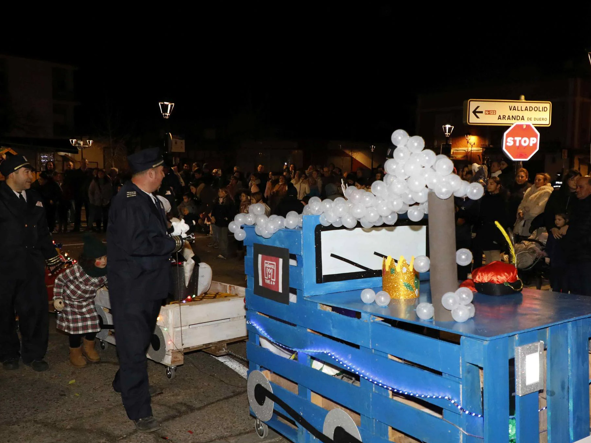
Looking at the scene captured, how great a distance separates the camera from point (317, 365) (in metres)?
4.20

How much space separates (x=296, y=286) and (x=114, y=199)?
180 cm

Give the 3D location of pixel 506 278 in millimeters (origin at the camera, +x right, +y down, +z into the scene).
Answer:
(1374, 369, 3877)

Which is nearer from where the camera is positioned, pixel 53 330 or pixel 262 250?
pixel 262 250

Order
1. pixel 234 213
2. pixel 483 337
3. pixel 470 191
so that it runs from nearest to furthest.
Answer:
pixel 483 337 → pixel 470 191 → pixel 234 213

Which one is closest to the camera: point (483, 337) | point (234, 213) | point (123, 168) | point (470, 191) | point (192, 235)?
point (483, 337)

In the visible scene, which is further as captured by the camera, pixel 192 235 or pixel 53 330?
pixel 53 330

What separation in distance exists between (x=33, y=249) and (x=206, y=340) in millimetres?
2022

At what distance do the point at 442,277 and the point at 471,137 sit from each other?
3782 cm

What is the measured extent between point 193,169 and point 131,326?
20.1 meters

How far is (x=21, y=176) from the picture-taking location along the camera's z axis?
621cm

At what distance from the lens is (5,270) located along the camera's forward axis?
611cm

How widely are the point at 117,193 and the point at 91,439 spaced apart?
6.25 feet

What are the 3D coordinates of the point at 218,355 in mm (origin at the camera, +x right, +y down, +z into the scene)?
(-781, 1360, 6177)

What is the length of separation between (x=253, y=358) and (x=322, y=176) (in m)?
15.9

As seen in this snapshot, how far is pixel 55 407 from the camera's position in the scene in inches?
211

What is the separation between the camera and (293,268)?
4169 millimetres

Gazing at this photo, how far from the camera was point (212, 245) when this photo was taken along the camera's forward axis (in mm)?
15791

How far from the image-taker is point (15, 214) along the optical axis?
615 centimetres

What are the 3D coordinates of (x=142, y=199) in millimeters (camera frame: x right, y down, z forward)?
(-1213, -170, 4881)

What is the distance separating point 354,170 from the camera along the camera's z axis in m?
42.5

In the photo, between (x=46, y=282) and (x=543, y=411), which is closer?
(x=543, y=411)

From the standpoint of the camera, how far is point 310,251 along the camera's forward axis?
13.3 ft
